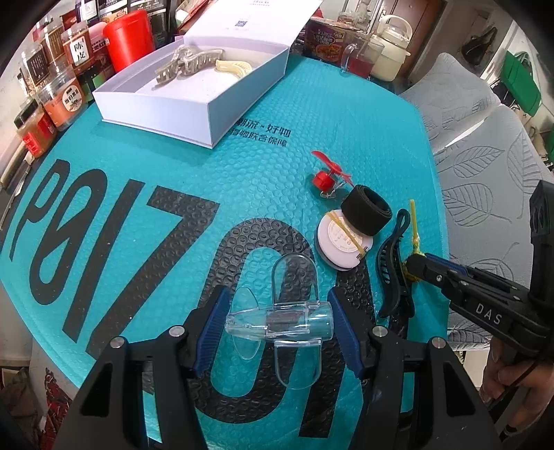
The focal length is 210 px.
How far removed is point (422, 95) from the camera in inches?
20.21

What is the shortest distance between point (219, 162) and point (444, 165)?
17.14 inches

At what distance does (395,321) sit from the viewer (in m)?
0.162

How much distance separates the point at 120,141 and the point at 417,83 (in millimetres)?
987

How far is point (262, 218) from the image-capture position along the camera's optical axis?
183 mm

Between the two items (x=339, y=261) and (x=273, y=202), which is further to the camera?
(x=273, y=202)

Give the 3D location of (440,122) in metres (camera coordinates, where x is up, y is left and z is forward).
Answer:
(0.334, -0.490, 0.423)

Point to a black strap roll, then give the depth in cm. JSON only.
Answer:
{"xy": [367, 211], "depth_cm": 16.2}

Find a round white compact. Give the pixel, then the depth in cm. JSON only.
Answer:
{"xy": [343, 242], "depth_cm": 17.1}

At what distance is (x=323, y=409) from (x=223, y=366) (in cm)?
8.8

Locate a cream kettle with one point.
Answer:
[395,45]

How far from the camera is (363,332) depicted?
0.246ft

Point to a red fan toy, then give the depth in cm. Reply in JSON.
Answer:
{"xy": [329, 173], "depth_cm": 18.9}

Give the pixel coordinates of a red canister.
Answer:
(128,38)

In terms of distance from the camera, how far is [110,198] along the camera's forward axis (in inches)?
6.69

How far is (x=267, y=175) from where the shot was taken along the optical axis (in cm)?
20.2

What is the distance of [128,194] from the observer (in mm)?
175

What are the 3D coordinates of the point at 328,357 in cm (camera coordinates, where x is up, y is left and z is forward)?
(-9.8, -4.2, 14.4)

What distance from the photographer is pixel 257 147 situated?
215 mm

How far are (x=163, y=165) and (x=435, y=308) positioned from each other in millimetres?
325

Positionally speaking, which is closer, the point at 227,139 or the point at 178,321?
the point at 178,321

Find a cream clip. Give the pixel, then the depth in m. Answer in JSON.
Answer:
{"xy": [234, 68], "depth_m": 0.268}

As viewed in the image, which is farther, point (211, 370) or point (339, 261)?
point (339, 261)
